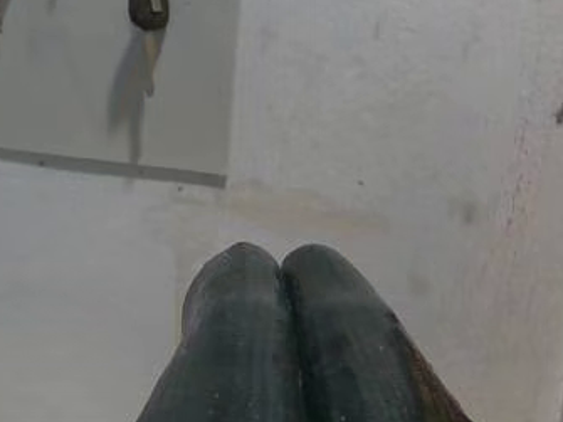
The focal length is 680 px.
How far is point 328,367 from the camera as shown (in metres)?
0.07

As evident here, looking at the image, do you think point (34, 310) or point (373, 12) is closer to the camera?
point (373, 12)

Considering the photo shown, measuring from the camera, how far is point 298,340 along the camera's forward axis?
0.239ft

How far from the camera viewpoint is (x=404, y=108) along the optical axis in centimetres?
50.3

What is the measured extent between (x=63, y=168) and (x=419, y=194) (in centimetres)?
28.4

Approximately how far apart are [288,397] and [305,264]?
0.089 feet

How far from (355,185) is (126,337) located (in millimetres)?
236

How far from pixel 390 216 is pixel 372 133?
0.209 feet

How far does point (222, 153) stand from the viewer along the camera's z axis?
52.5cm

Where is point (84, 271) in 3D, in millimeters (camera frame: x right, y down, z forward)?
(-169, 52, 570)

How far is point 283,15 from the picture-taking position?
1.628 ft

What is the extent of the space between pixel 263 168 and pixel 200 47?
10.2cm

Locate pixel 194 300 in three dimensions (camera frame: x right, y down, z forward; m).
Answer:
(-0.011, 0.011, 0.082)

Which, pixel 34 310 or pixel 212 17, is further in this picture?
pixel 34 310

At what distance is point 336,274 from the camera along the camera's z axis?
0.274 ft

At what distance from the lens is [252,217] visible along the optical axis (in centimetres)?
53.6

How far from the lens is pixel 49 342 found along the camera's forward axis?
594mm

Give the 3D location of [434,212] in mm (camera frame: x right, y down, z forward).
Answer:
(112, 2, 518)

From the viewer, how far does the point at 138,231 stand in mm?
552

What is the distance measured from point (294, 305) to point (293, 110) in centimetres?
44.2
